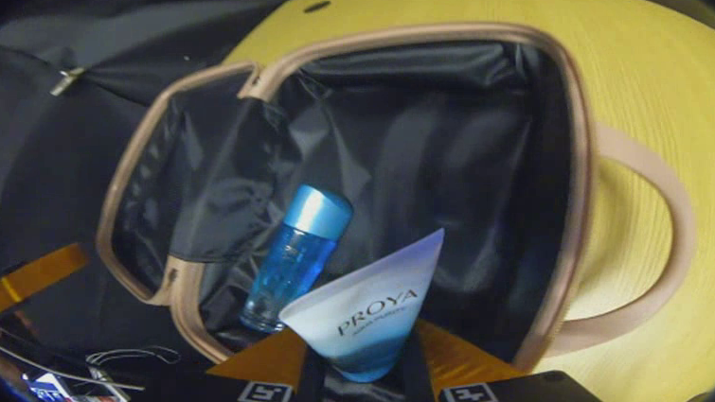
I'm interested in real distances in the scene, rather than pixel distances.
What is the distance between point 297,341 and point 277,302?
3.13 inches

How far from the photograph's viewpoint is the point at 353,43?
0.192 m

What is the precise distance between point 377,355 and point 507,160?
159 millimetres

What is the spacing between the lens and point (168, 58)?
17.03 inches

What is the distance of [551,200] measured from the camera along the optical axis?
0.124 metres

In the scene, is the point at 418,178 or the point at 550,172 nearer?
the point at 550,172

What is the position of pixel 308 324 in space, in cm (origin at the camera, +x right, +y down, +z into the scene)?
(-1.7, 4.8, 9.0)

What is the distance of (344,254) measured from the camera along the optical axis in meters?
0.205

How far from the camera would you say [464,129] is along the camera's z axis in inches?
7.66

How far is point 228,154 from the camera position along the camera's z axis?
0.194 metres

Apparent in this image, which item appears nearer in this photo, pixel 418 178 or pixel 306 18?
pixel 418 178

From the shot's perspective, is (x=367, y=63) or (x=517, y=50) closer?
(x=517, y=50)

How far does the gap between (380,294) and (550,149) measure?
5.23 inches

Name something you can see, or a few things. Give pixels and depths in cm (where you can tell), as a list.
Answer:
- tube [367, 309]: 9.5 cm
- blue bottle [299, 254]: 18.4 cm
- bare tabletop [699, 148]

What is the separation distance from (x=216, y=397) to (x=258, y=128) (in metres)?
0.209

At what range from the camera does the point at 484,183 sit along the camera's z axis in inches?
7.11

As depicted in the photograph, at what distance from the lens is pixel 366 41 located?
18.8cm

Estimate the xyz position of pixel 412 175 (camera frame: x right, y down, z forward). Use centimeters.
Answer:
(3.9, -2.1, 20.4)
